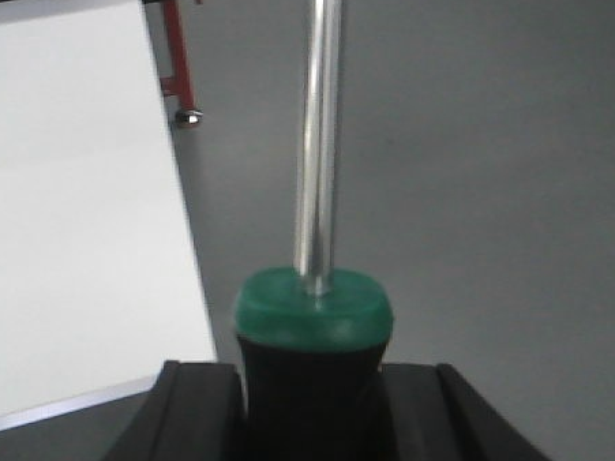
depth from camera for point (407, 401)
The camera is 10 cm from point (407, 401).
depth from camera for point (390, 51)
The camera is 219 cm from point (390, 51).
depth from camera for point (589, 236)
The camera is 160 cm from point (589, 236).
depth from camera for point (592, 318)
The camera is 144 cm from point (592, 318).
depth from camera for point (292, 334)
The camera is 9 cm from point (292, 334).
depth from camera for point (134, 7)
The camera is 98 cm from point (134, 7).
